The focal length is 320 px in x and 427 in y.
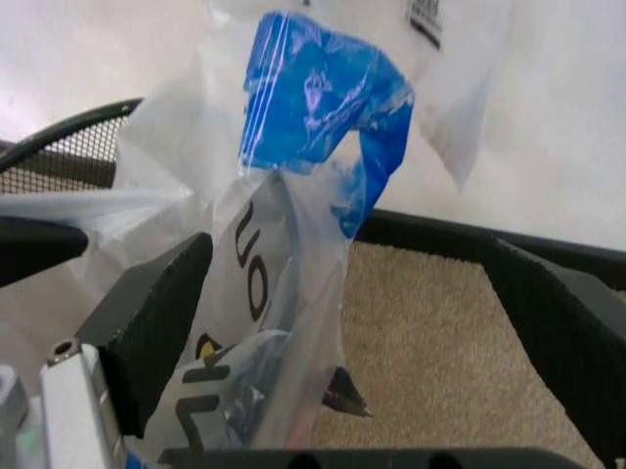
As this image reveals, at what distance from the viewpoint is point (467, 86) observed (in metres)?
0.19

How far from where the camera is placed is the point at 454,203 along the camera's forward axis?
0.40m

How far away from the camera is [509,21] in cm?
27.1

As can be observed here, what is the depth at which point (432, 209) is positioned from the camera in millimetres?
417

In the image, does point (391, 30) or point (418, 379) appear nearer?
point (391, 30)

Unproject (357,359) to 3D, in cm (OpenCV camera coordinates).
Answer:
(6.1, 11.6, 40.0)

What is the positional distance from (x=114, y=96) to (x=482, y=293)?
1.812 ft

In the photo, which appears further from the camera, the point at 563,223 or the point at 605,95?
the point at 563,223

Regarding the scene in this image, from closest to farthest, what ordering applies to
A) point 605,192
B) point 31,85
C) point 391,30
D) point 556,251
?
point 391,30 → point 605,192 → point 556,251 → point 31,85

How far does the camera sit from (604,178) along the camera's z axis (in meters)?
0.33

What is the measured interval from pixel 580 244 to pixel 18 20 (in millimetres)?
753

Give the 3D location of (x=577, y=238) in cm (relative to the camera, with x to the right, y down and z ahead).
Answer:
(32.5, 0.2, 38.1)

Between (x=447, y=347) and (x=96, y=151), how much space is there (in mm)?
601

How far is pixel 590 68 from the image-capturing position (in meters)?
0.28

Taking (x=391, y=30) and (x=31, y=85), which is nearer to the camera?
(x=391, y=30)

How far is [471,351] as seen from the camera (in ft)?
1.27

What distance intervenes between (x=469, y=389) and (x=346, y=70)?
1.094ft

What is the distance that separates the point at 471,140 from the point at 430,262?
268 mm

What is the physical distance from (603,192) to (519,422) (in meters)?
0.21

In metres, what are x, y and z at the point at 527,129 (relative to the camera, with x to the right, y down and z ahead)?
(0.222, -0.082, 0.320)

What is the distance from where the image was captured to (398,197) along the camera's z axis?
16.60 inches

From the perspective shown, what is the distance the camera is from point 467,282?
429 millimetres

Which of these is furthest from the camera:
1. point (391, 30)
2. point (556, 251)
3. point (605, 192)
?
point (556, 251)
